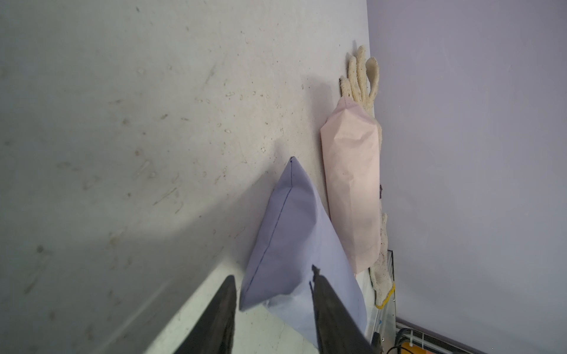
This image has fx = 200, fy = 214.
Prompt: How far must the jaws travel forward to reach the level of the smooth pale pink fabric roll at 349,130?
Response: Something like 9.7 centimetres.

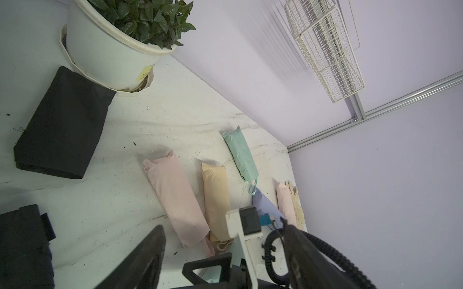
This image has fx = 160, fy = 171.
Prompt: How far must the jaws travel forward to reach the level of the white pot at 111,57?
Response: Something like 23.0 centimetres.

